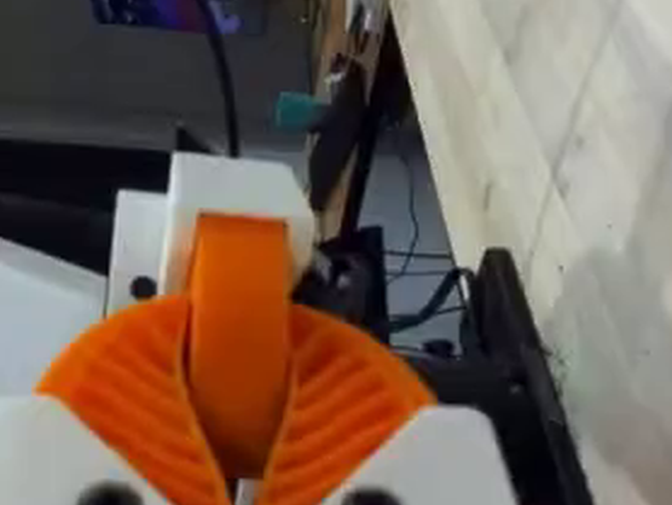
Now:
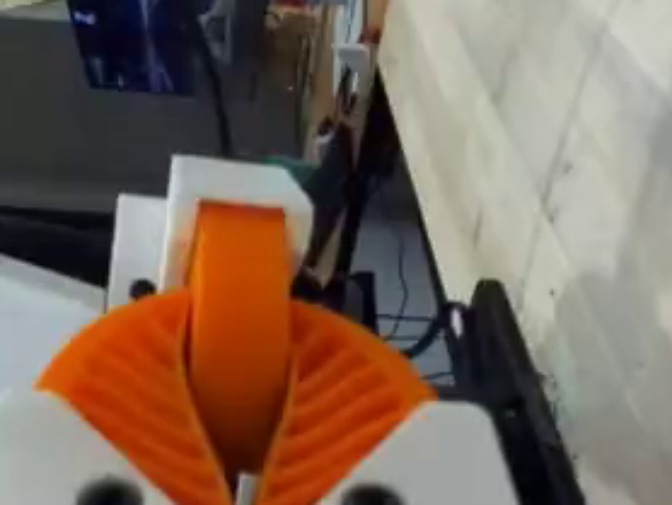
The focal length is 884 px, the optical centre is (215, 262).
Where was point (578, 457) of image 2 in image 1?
[582, 437]
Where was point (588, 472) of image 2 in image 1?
[591, 452]
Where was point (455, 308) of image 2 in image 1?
[463, 274]
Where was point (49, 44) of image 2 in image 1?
out of view
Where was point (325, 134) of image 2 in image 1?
[337, 71]
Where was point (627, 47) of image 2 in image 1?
[645, 21]
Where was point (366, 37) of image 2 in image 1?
out of view
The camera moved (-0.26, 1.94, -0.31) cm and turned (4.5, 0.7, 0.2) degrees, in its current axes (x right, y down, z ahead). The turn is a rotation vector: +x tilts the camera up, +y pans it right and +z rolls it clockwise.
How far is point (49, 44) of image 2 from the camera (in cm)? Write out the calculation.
Same point in image 1: out of view, so can't triangulate
Depth: about 307.3 cm
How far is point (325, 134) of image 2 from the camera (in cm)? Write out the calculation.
Same point in image 1: (337, 71)
Lens distortion: small
With the camera's turn undone = (337, 71) rotated by (-4.5, -0.7, -0.2) degrees = (324, 142)
Parallax in y = 142 - 134 = 8 px, too small to triangulate
Depth: about 171.5 cm
